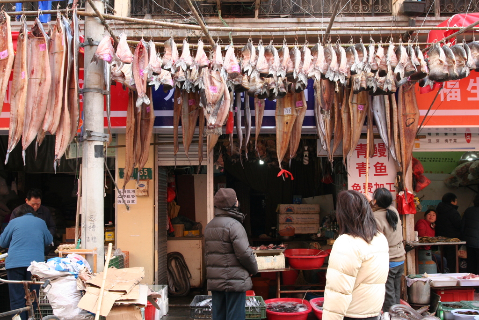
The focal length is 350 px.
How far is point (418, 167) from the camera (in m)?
6.125
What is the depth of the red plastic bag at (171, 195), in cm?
761.7
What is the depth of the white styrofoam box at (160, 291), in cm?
560.5
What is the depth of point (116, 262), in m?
5.586
